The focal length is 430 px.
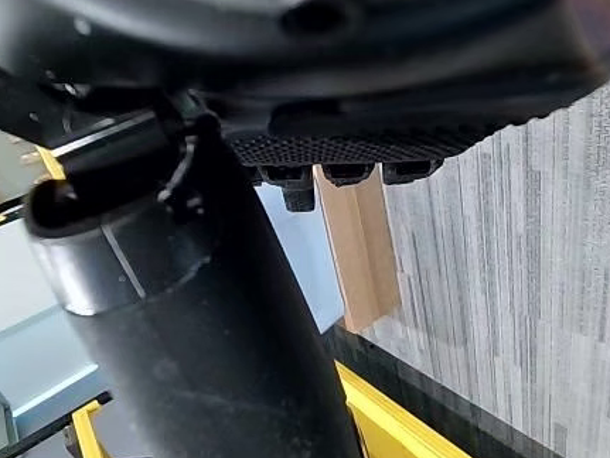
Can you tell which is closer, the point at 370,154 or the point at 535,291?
the point at 370,154

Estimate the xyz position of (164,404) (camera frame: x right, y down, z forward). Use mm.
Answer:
(-22, 28, 65)

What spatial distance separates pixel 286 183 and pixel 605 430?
104.1 centimetres

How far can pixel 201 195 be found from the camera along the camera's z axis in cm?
6.2

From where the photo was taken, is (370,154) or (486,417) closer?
(370,154)

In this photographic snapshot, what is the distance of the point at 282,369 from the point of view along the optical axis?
69 mm

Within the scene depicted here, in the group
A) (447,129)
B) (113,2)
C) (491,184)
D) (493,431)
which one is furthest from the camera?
(493,431)

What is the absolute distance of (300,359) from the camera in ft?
0.235

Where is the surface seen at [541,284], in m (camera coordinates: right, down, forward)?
(0.454, 0.108, 0.824)

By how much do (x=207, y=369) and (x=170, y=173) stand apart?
0.030 meters

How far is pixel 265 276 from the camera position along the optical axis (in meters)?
0.069

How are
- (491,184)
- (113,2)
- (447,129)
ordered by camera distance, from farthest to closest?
(491,184) → (447,129) → (113,2)

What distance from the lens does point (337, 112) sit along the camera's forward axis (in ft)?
0.214

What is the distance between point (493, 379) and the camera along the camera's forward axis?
3.480 ft

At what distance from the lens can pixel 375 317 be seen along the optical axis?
1180 mm

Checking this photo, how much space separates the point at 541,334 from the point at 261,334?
971 mm

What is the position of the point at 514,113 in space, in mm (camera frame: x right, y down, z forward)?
(31, -17, 65)

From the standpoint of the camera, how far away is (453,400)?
1.245 meters

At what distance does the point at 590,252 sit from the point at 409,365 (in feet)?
2.537

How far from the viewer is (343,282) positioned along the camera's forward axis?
109.2cm

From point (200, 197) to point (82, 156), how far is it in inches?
0.68

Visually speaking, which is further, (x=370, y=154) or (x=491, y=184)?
(x=491, y=184)

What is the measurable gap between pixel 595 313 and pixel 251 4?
0.898m
